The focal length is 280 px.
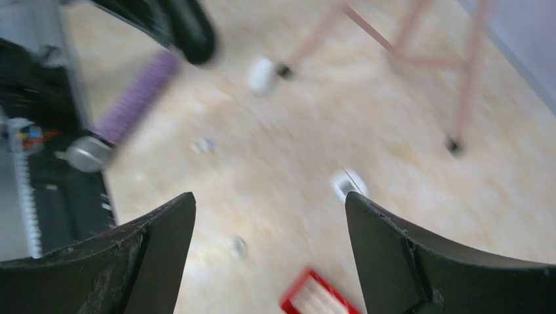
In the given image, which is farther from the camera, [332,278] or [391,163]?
[391,163]

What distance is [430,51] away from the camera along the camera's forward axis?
500 millimetres

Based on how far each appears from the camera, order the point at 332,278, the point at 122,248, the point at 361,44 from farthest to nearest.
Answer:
the point at 361,44
the point at 332,278
the point at 122,248

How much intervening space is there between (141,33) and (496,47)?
0.657m

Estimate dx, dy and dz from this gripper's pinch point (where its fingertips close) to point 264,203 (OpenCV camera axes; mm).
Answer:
(-17, 48, 286)

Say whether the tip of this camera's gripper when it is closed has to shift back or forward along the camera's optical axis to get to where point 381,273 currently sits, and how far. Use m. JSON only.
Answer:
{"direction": "back", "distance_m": 0.049}

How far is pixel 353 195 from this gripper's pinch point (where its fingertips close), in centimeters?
4.2

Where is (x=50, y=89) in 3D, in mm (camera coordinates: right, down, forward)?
(-360, -110, 444)

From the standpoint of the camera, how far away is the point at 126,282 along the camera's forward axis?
0.079m

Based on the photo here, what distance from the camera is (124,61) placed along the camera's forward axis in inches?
20.74

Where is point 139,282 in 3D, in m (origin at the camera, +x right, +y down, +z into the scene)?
(-0.043, 0.038, 0.086)

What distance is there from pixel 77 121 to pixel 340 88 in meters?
0.458

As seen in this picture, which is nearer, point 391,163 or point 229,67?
point 391,163

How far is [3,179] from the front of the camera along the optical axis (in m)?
0.465

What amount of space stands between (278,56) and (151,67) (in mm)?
221

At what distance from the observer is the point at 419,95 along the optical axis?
476mm

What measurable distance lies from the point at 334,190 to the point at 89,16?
0.591 meters

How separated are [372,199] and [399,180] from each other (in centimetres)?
5.2

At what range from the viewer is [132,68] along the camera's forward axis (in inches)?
20.55

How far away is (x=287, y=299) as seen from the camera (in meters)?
0.386

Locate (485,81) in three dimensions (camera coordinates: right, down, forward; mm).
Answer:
(353, -132, 477)

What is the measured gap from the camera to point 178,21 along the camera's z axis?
0.200 meters

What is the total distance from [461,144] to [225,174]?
361mm

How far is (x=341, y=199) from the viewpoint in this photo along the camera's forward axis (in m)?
0.429

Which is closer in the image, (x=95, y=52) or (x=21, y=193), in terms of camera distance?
(x=21, y=193)

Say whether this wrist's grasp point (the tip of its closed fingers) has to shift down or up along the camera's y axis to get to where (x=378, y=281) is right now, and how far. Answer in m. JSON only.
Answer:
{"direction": "down", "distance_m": 0.024}

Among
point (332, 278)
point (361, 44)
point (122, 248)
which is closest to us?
point (122, 248)
